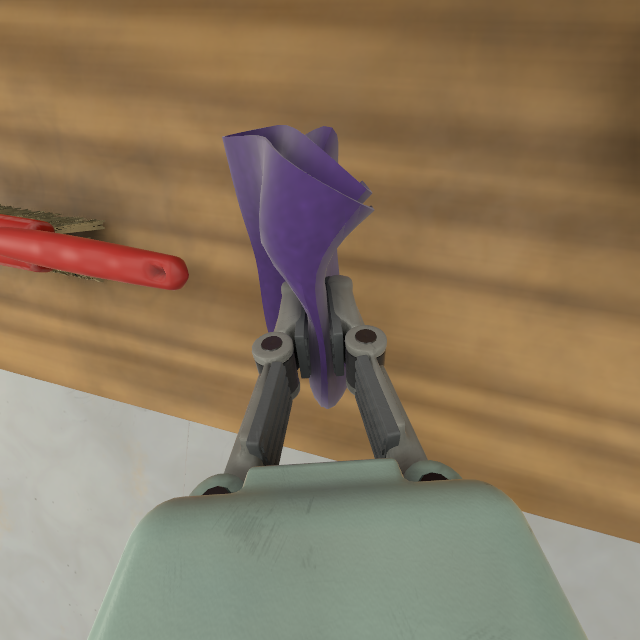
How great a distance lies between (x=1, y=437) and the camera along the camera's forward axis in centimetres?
160.9

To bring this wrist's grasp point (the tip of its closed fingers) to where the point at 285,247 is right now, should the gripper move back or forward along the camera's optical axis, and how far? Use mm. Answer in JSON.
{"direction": "back", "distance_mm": 38}

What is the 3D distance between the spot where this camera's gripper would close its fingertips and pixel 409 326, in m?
0.101

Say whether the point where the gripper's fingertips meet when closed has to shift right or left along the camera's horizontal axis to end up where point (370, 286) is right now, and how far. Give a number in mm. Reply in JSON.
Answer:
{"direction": "right", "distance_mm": 38}

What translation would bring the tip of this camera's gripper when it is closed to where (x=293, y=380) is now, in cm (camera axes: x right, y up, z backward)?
(-1.0, -2.6, 2.8)

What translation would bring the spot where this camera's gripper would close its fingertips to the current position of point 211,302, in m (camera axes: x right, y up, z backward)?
(-0.090, 0.012, -0.103)

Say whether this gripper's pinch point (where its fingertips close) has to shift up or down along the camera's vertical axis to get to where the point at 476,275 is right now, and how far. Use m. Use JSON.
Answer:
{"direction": "up", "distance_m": 0.028}

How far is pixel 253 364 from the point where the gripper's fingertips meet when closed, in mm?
125

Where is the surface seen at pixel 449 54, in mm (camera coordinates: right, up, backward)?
(82, 169, -182)

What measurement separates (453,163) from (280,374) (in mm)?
186

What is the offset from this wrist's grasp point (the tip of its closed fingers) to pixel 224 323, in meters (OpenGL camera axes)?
(-0.080, -0.006, -0.104)

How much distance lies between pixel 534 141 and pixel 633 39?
6.8cm

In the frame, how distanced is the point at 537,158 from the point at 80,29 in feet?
1.160

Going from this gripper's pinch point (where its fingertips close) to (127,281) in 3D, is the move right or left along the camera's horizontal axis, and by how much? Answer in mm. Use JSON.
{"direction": "left", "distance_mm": 113}

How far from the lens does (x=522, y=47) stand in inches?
6.85

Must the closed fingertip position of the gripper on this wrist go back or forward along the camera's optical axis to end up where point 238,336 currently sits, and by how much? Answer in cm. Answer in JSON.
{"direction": "forward", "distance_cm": 10.3}

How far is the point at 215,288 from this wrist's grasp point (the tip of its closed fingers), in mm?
135

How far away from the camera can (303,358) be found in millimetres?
113

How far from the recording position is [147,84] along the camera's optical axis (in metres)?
0.222

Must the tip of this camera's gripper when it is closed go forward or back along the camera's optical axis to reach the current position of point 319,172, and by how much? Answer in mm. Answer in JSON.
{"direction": "back", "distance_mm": 45}
